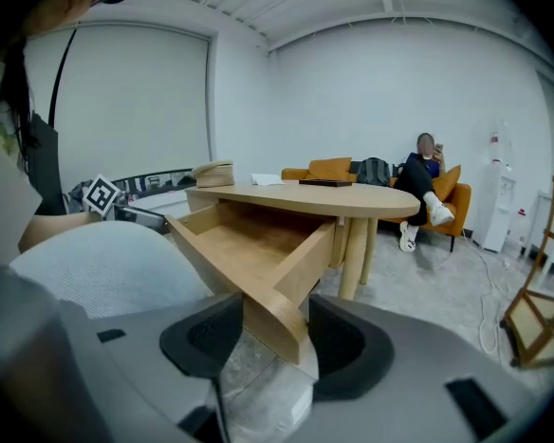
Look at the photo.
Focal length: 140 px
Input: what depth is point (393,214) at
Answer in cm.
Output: 17.0 cm.
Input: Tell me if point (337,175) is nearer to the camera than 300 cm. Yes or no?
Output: yes
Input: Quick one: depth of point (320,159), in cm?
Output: It's about 170.0 cm away.
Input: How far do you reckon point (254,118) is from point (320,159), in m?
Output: 1.076 m
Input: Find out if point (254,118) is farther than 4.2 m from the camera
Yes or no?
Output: no
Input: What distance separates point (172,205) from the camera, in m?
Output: The camera is 1.259 m from point (172,205).
